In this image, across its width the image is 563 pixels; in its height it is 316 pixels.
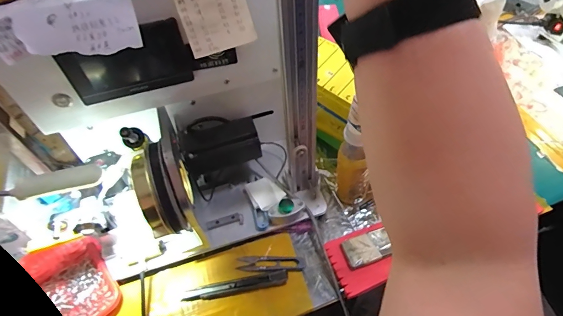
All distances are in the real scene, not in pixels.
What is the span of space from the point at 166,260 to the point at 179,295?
0.182 ft

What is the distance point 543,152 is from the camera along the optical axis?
2.067ft

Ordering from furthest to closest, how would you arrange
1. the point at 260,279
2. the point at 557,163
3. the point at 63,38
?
the point at 557,163, the point at 260,279, the point at 63,38

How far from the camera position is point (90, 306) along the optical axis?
50.1 cm

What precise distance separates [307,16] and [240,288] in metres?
0.37

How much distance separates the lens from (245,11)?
15.71 inches

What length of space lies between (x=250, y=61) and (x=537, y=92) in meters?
0.63

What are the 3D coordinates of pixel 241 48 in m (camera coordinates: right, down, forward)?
(-0.053, -0.145, 0.460)

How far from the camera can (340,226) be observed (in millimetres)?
562

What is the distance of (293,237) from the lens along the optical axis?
55.8 centimetres

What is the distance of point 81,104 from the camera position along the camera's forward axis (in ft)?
1.47

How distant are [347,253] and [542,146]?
438mm

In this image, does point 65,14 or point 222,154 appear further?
point 222,154

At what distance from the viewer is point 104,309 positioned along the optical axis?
19.48 inches

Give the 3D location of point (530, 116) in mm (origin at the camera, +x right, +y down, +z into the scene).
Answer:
(496, -83, 688)

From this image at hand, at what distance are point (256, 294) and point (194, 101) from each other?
12.10 inches

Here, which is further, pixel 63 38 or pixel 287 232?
pixel 287 232

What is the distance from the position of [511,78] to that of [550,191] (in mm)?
305

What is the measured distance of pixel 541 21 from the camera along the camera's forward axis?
818mm

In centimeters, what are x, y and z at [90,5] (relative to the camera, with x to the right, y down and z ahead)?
(-20.0, -16.0, 36.5)

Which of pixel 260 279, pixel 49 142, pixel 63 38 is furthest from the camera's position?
pixel 49 142

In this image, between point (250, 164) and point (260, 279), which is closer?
point (260, 279)

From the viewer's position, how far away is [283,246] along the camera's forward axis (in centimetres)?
54.8
